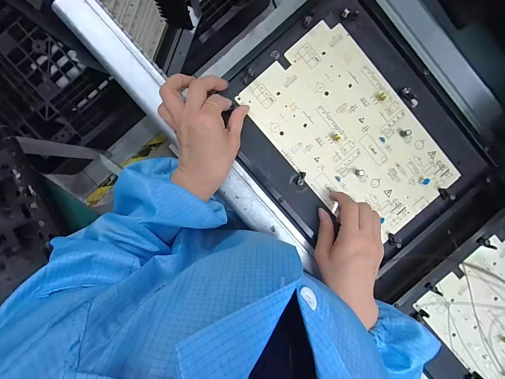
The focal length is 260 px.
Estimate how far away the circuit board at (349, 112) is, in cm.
36.3
